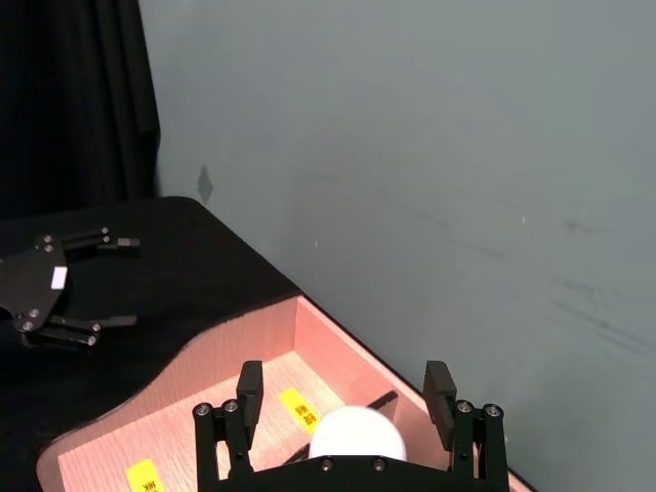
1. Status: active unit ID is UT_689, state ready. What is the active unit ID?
The active unit ID is UT_689.
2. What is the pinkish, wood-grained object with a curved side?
It is an open box or tray with a wood-grain look.
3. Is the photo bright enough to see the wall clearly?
Yes, the grey wall is lit well enough to show its marks and smudges.
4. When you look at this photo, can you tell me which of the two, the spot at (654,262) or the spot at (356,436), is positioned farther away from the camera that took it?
the spot at (654,262)
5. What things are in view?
Two black grippers, an open wooden box, yellow labels, a white rounded object, black cloth, a grey wall
